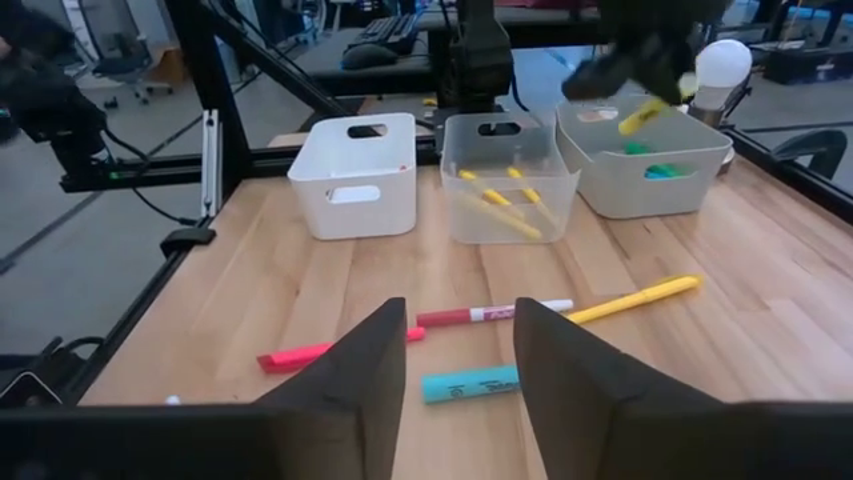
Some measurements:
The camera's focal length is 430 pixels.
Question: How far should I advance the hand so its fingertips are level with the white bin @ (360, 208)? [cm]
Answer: 35.3 cm.

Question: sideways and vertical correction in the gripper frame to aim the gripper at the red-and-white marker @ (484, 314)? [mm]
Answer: Move the gripper 41 mm to the right and 129 mm down.

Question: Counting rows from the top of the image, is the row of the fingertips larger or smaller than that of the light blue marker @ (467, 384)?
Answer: The row number is smaller for the fingertips.

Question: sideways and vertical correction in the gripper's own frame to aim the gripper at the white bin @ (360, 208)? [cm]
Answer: To center the white bin @ (360, 208) on the tool axis, the gripper moves 7.8 cm to the left and 7.3 cm down.

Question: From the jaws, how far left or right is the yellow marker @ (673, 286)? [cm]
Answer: Estimate: 20.7 cm to the right.

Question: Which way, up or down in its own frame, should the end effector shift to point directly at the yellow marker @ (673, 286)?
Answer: In gripper coordinates, the vertical direction toward the yellow marker @ (673, 286) is down.

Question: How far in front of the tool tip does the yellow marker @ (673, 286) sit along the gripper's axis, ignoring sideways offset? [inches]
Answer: 9.5 in more.

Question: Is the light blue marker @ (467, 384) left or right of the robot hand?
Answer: For the light blue marker @ (467, 384), it's right.

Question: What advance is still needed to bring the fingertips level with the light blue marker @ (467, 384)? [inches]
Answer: 6.0 in ahead.

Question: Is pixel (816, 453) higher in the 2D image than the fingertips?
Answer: No.

